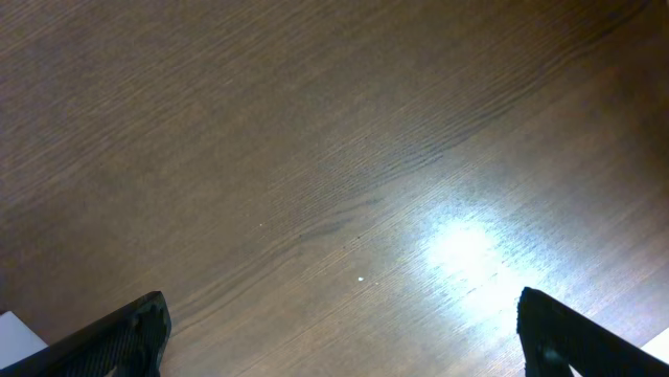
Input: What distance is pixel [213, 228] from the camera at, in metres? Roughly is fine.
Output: 0.32 metres
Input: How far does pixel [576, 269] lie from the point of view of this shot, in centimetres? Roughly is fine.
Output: 40 centimetres
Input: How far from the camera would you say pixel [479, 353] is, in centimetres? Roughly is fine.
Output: 39 centimetres
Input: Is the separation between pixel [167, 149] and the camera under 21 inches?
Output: yes
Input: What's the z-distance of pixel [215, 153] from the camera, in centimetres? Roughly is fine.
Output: 30 centimetres
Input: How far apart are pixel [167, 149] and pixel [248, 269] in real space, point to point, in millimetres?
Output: 133 millimetres
